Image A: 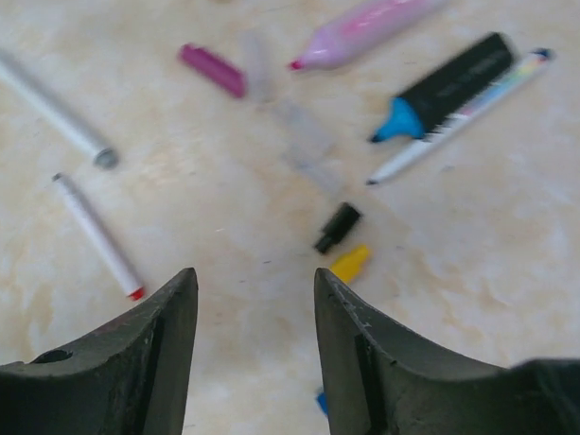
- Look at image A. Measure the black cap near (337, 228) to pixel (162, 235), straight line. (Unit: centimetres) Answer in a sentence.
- The distance of the black cap near (337, 228) from pixel (162, 235) is about 10.3cm.
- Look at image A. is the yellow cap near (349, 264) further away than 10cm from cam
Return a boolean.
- True
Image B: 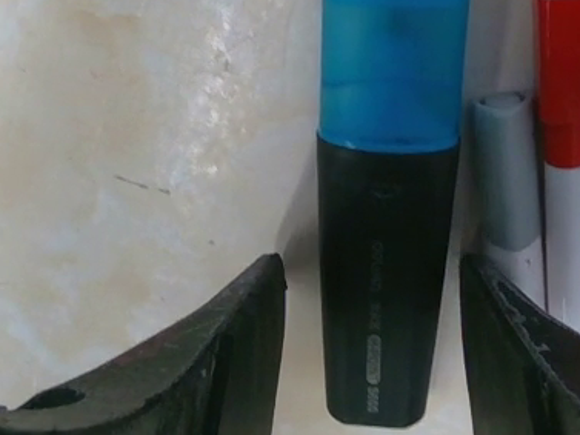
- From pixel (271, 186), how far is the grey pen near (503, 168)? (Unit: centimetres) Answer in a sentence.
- Going straight from pixel (271, 186) to the grey pen near (503, 168) covers 5.1cm.
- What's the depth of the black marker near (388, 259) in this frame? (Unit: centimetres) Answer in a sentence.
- The black marker near (388, 259) is at a depth of 13.1cm.
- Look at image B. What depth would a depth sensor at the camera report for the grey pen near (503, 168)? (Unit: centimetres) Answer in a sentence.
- The grey pen near (503, 168) sits 12.4cm from the camera.
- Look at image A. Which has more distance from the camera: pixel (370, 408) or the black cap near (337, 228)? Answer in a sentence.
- In terms of distance to the camera, between the black cap near (337, 228) and pixel (370, 408) the larger belongs to the black cap near (337, 228).
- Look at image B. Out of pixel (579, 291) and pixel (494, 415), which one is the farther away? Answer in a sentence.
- Of the pair pixel (579, 291) and pixel (494, 415), the one farther out is pixel (579, 291).
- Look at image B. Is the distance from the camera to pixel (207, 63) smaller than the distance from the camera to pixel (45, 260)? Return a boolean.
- True
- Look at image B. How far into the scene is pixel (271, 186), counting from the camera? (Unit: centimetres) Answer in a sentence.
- In camera coordinates, pixel (271, 186) has a depth of 14.7cm.
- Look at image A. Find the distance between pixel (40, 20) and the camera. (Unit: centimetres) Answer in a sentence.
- The range from the camera to pixel (40, 20) is 22.8cm.
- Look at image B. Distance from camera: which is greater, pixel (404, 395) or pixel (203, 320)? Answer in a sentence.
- Looking at pixel (404, 395) and pixel (203, 320), the one further back is pixel (404, 395).
